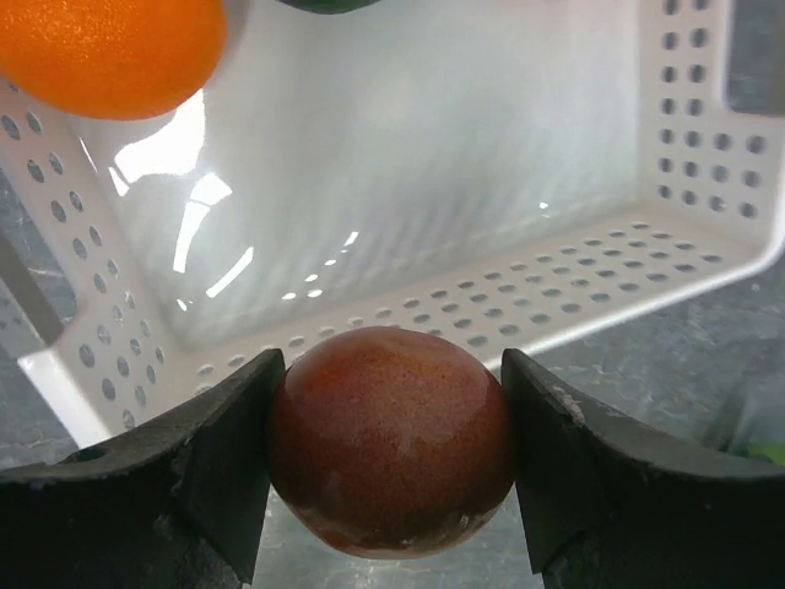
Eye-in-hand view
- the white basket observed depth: 24.8cm.
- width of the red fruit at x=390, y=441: 5.8cm.
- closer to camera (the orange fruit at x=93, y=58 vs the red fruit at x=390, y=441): The red fruit.
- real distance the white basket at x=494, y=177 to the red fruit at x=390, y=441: 18.1cm.
